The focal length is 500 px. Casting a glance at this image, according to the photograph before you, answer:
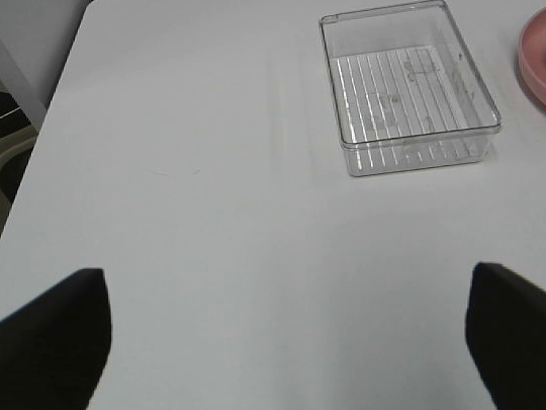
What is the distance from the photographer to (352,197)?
0.435m

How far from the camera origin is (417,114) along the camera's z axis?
19.05 inches

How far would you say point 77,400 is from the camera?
108 mm

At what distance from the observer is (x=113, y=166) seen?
0.494 meters

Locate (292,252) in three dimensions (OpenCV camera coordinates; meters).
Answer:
(0.016, 0.039, 0.410)

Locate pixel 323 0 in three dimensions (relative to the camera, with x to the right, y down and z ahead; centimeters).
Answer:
(6.4, -26.0, 61.8)

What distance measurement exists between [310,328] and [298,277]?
4.2cm

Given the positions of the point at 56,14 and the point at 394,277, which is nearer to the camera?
the point at 394,277

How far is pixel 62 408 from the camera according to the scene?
0.334 ft

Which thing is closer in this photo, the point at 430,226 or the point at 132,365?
the point at 132,365

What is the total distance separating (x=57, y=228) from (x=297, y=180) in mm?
219

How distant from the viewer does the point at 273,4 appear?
0.626 metres

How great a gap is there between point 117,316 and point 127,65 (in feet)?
1.040

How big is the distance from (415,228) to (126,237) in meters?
0.245

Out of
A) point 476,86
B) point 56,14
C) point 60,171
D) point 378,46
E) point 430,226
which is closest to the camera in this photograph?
point 430,226

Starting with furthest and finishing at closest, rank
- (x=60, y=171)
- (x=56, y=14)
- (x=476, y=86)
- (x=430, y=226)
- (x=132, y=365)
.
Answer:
(x=56, y=14)
(x=60, y=171)
(x=476, y=86)
(x=430, y=226)
(x=132, y=365)

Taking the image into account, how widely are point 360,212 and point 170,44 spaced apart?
335 millimetres

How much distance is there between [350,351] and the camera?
357 mm

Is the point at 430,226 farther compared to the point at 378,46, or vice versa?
the point at 378,46

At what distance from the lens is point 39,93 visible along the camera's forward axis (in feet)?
1.868

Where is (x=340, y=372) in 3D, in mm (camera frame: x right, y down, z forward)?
(46, 113, 350)

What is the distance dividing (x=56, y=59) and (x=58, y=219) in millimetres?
246

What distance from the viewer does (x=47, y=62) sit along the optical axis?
0.585m
